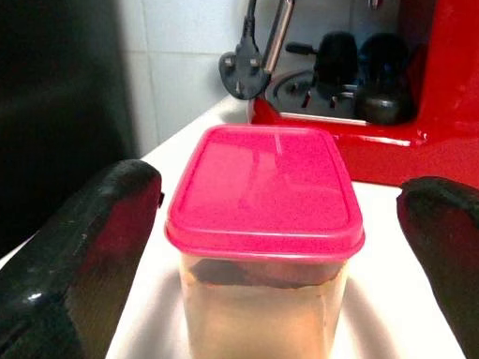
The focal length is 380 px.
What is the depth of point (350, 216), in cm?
11.8
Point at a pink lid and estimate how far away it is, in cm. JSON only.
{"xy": [265, 192], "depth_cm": 13.1}
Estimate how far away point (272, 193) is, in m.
0.130
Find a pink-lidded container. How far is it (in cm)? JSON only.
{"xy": [265, 222], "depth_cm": 11.5}
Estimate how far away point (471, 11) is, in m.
0.217
